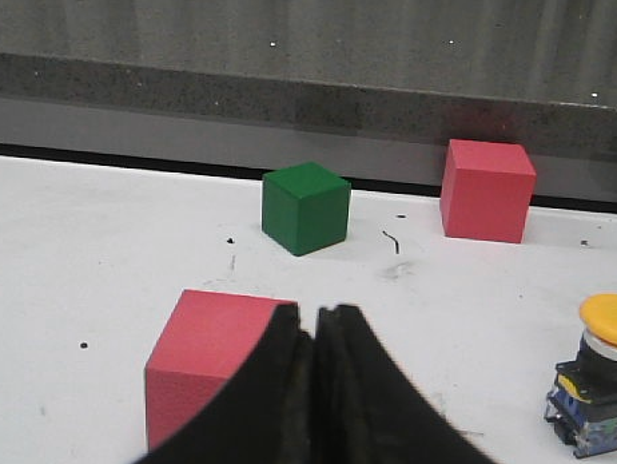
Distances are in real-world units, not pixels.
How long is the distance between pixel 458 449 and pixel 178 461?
0.098ft

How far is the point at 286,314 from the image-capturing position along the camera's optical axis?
11.5cm

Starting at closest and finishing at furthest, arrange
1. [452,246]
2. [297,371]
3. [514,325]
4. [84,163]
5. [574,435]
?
[297,371] → [574,435] → [514,325] → [452,246] → [84,163]

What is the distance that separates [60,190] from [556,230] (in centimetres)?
40.8

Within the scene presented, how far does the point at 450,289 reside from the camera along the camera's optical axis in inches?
17.85

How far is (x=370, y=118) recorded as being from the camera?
1.803 ft

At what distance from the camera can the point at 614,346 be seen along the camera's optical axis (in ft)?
0.99

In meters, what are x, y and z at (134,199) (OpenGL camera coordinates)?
(-0.143, 0.026, -0.540)

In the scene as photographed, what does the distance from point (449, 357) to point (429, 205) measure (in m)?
0.20

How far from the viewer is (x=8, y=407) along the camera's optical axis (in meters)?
0.34

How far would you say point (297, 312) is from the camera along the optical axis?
116mm

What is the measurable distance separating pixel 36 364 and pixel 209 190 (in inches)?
9.13

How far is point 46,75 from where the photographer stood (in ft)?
1.85

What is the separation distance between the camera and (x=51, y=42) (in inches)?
23.35

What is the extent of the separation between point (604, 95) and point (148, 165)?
0.41m

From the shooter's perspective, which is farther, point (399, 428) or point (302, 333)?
point (302, 333)

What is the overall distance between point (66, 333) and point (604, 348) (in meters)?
0.29

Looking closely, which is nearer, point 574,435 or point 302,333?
point 302,333

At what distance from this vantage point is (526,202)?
492 millimetres

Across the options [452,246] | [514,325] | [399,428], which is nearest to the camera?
[399,428]

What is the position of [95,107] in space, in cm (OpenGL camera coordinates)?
(-18.6, 10.8, -57.4)

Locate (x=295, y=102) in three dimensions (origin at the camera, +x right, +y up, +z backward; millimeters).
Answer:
(-11, 110, -550)
